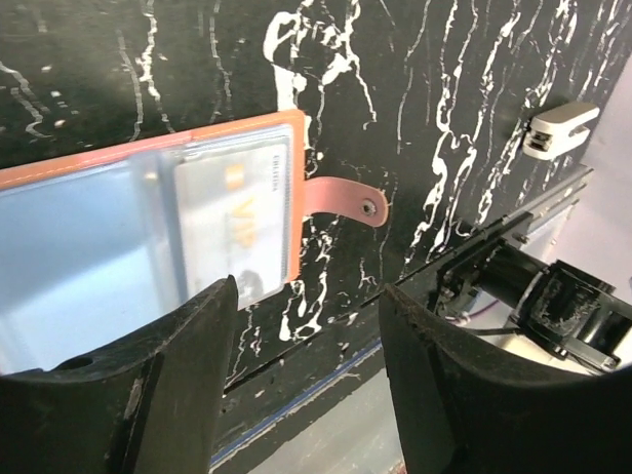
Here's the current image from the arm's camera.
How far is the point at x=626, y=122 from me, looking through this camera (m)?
Approximately 0.563 m.
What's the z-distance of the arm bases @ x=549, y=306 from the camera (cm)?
Approximately 39.8 cm.
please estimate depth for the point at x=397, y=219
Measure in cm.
Approximately 30.5 cm.
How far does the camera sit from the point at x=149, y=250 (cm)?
Approximately 16.5 cm.
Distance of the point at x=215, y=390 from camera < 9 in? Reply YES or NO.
YES.
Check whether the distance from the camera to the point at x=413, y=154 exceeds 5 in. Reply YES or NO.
YES.
